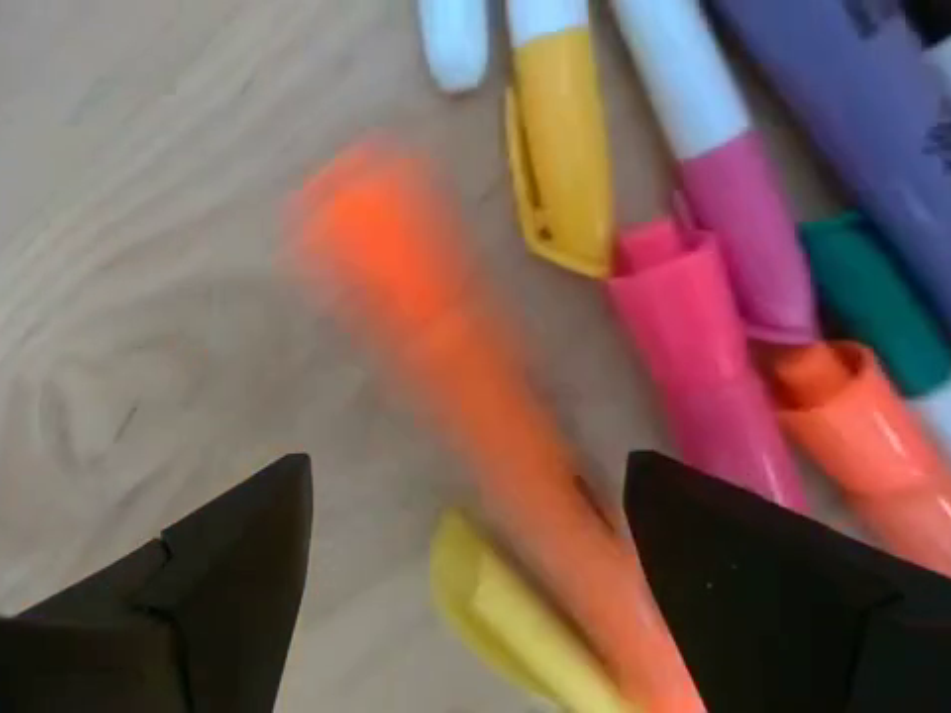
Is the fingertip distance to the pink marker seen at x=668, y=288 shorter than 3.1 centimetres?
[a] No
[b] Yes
a
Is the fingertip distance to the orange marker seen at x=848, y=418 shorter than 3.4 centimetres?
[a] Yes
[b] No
b
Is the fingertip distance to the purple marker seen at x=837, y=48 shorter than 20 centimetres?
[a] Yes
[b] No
a
